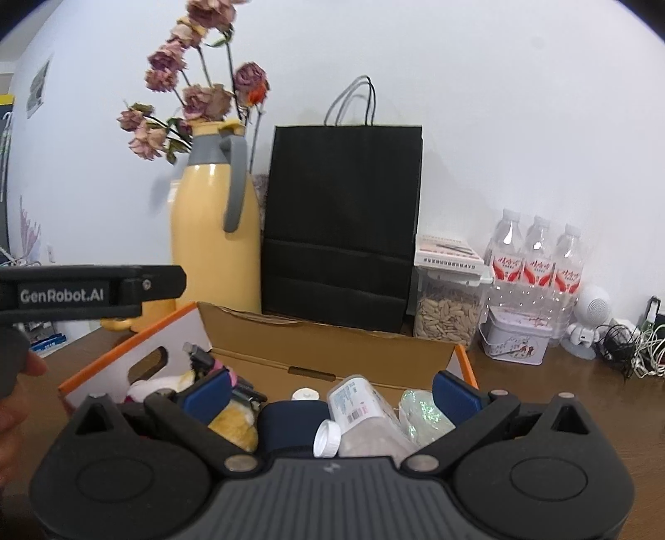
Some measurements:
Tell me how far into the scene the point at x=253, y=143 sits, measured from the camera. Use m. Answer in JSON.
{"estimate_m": 0.562}
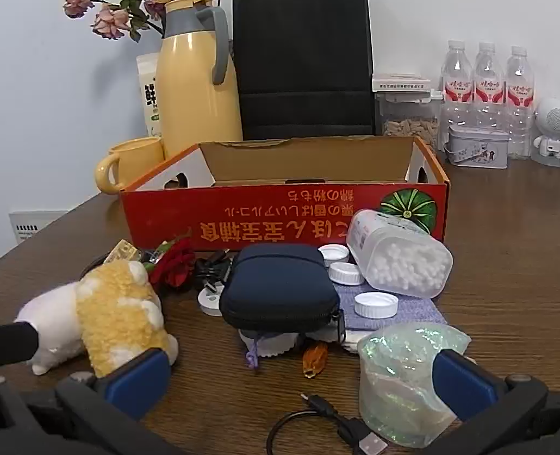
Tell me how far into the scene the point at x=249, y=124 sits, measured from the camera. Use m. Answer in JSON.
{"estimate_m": 0.758}
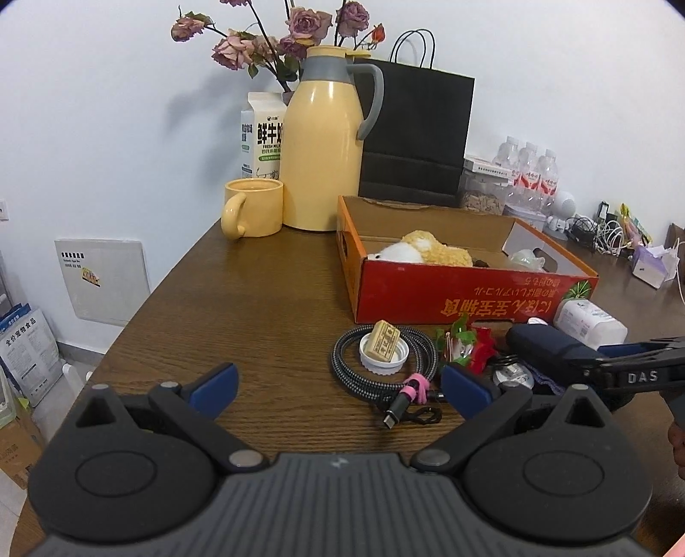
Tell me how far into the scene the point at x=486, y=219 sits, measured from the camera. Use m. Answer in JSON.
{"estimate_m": 0.509}
